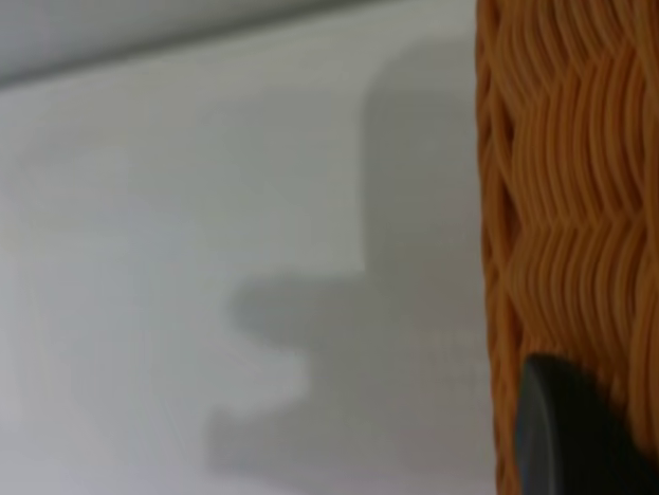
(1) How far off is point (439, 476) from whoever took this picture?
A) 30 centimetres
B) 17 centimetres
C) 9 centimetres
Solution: A
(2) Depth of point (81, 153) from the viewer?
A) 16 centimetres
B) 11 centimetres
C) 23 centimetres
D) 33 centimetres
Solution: D
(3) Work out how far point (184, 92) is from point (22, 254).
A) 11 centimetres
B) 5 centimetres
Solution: A
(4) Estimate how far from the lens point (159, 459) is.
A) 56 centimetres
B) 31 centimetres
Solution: B
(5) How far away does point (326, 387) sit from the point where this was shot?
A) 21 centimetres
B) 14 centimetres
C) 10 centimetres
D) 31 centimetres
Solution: D
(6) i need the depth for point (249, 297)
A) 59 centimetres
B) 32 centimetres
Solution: B
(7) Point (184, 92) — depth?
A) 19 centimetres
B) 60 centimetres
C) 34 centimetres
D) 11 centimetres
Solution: C
